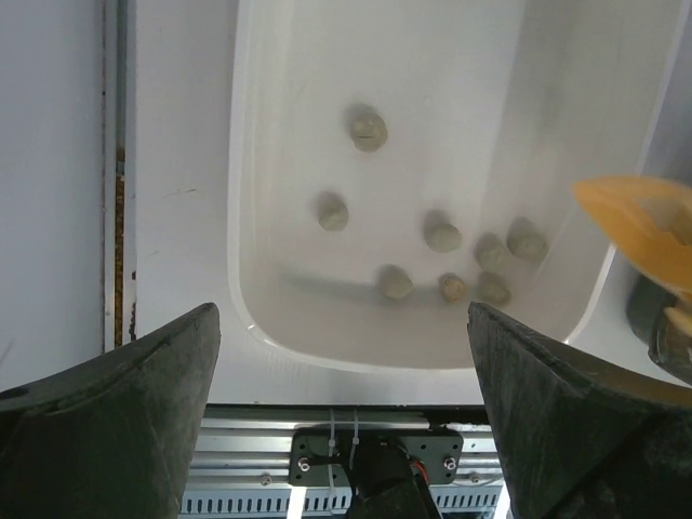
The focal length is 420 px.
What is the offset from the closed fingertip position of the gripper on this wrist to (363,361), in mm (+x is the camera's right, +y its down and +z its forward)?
(14, 66, 202)

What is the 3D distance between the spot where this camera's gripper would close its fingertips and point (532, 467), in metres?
0.075

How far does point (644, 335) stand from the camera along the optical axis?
1.515 ft

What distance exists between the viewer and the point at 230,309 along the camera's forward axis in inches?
16.40

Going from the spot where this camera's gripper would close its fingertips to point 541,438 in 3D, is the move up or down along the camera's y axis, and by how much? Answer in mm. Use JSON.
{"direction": "down", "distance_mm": 22}

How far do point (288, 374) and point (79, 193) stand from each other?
25.8 centimetres

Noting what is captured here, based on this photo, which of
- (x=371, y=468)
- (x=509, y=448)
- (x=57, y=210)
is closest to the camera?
(x=509, y=448)

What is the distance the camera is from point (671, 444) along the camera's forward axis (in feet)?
0.186

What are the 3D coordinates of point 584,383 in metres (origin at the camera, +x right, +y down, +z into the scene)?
(0.044, 0.023, 0.079)

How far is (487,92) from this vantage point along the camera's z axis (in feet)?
1.311

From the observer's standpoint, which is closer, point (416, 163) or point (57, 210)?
point (57, 210)

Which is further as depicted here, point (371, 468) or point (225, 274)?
point (371, 468)

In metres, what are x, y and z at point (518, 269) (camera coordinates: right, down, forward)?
(0.179, 0.010, 0.444)

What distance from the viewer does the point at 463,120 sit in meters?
0.403

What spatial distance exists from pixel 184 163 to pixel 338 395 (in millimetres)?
285

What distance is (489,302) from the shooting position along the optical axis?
45.1 cm

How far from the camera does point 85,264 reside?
380mm

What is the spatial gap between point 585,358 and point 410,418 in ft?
1.397

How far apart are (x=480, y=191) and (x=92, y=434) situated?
1.332ft

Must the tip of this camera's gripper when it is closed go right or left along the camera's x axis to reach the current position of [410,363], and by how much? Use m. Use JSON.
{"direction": "right", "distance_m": 0.055}

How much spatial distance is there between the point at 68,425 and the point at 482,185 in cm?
41.2

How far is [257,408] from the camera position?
1.487 ft

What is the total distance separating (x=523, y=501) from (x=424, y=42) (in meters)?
0.378

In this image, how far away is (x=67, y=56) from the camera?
303 mm

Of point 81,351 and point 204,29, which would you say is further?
point 81,351

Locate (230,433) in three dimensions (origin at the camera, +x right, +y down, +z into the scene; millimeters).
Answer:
(-128, 187, 453)

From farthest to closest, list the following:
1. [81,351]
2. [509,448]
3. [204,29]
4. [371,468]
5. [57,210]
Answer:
1. [371,468]
2. [81,351]
3. [204,29]
4. [57,210]
5. [509,448]
